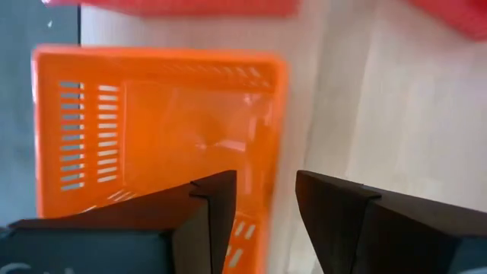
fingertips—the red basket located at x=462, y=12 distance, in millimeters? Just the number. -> 252
